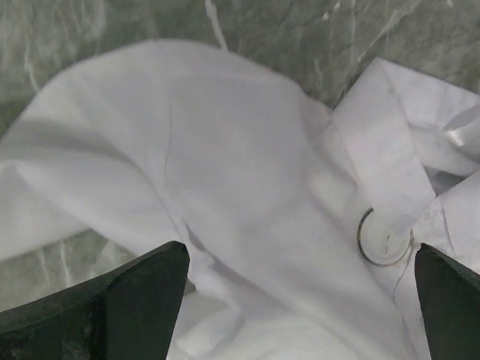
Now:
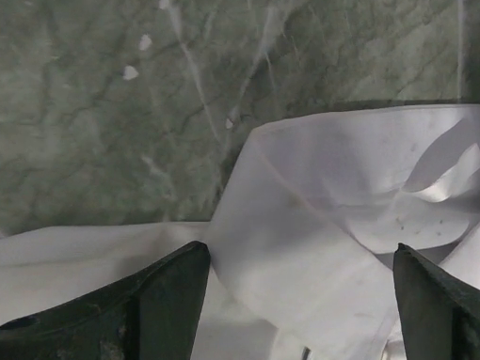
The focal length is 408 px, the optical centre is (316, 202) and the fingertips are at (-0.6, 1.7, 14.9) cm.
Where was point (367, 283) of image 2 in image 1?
[413, 176]
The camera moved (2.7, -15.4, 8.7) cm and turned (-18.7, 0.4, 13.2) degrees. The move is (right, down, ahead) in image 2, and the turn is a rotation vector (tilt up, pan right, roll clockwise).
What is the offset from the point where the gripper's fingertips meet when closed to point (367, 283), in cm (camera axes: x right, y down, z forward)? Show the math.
In image 1: (413, 176)
Lens distortion: small
Corrected for the turn = (413, 176) rotated by (18.7, -0.4, -13.2) degrees = (393, 12)
Parallax in y = 12 - 283 = -271 px
Pixels from centre = 12 - 202 = -190 px
Depth = (focal length * move down - pixels from centre * move ahead) / parallax = (408 * (-15.4) - (-190) * 8.7) / (-271) = (-6283.2 - (-1653)) / (-271) = -4630.2 / (-271) = 17.1 cm
Right of the camera = (x - centre x) * depth / focal length = (367 - 316) * 17.1 / 408 = 2.1 cm
Down from the camera = (y - centre y) * depth / focal length = (283 - 202) * 17.1 / 408 = 3.4 cm
From the fingertips = (right, down, depth) - fingertips = (2.1, 3.4, 17.1) - (-0.6, 1.7, 14.9) = (2.7, 1.7, 2.2) cm
Would closing now pinch that exact spot? no
